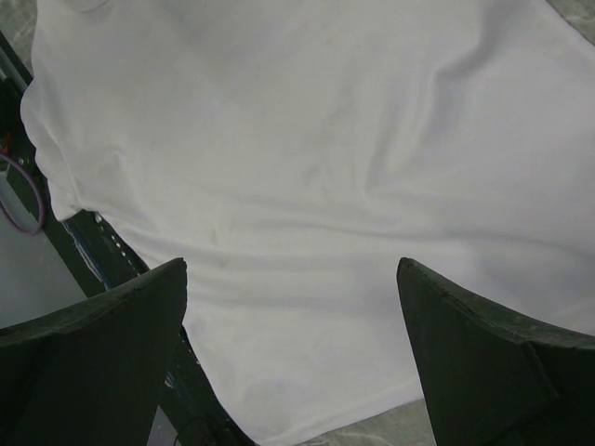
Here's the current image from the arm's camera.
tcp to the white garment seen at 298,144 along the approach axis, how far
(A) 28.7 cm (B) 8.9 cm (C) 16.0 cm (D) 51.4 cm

C

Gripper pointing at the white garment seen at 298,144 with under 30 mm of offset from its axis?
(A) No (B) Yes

A

